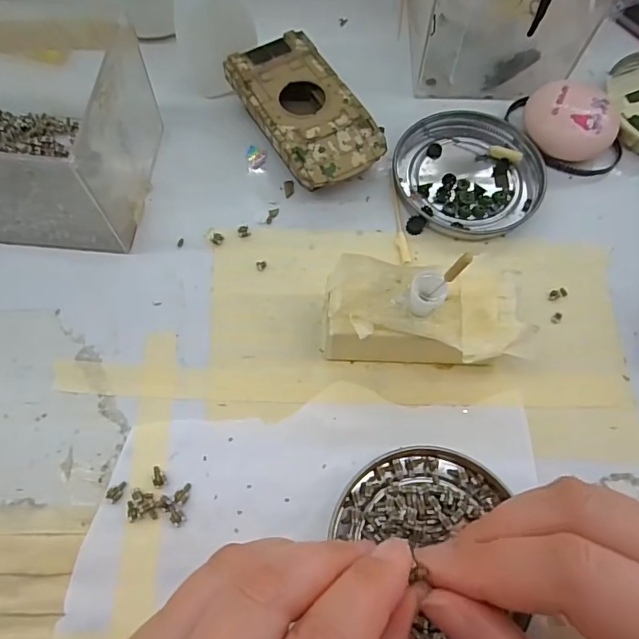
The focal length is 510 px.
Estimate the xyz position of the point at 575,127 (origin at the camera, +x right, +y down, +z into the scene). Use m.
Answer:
(0.133, -0.100, 0.266)

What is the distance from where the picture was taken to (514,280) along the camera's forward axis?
21.9cm

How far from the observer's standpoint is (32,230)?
256mm

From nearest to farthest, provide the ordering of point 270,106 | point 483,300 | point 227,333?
1. point 483,300
2. point 227,333
3. point 270,106

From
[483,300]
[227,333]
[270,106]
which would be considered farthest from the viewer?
[270,106]

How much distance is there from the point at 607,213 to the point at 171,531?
0.871 feet

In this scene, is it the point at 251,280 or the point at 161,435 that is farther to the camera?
the point at 251,280

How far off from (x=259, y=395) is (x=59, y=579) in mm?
105

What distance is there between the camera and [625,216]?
0.272 m

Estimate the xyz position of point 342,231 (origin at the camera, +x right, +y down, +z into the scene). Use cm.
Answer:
(1.2, -4.6, 26.6)

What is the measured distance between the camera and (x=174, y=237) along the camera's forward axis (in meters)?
0.263

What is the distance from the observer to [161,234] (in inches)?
10.39

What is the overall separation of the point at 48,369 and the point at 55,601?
9.8 centimetres

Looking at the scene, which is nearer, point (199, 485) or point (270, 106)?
point (199, 485)

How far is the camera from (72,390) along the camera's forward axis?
0.232m

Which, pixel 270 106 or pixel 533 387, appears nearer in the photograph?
pixel 533 387

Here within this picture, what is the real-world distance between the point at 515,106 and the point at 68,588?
1.060 feet

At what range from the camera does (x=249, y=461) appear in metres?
0.220

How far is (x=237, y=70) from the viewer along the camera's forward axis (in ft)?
0.909

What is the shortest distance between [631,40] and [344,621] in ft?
1.196

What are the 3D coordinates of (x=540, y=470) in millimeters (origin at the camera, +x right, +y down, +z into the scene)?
(95, 65, 220)

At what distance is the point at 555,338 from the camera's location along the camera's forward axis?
0.794 ft

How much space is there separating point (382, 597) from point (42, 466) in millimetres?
159
